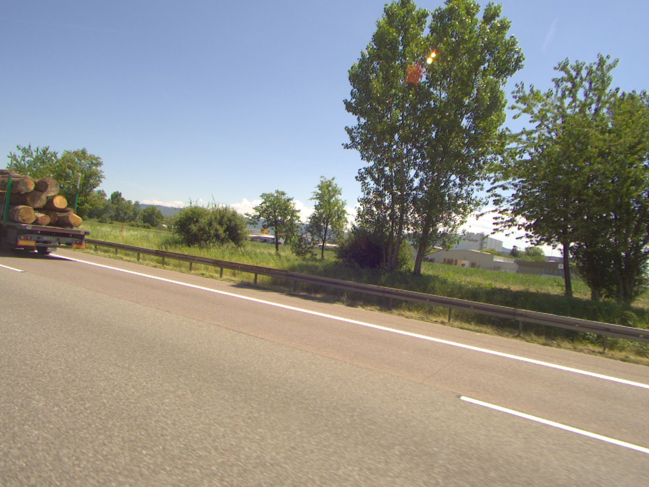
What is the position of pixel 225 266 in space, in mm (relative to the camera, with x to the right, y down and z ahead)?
(-4216, 953, 17073)

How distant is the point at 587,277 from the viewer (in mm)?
17180

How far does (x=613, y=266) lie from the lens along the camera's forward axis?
16.7 metres

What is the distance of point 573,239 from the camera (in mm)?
15344

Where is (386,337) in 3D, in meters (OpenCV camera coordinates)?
(1.33, 1.95, 8.56)

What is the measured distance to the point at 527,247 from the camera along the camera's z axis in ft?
51.3

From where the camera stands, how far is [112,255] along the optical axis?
23066mm

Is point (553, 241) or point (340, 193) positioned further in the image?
point (340, 193)

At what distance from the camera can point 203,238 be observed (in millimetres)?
24522

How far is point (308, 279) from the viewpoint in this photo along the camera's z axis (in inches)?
586

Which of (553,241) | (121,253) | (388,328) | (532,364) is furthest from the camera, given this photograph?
(121,253)

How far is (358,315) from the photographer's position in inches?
455

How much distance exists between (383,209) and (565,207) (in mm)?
8308

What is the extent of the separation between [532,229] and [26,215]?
771 inches

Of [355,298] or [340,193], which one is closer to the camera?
[355,298]

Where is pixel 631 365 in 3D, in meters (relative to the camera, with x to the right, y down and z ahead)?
(6.99, 2.68, 9.08)

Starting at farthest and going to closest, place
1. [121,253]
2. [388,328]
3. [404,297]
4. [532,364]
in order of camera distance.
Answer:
1. [121,253]
2. [404,297]
3. [388,328]
4. [532,364]

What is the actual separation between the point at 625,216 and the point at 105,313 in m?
17.4

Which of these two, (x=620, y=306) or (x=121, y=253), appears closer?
(x=620, y=306)

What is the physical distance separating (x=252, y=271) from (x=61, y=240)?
8.07 meters

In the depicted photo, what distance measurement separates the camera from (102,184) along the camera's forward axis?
36.6m

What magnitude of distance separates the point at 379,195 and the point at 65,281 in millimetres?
13983

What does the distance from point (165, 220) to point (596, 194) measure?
73.9 feet
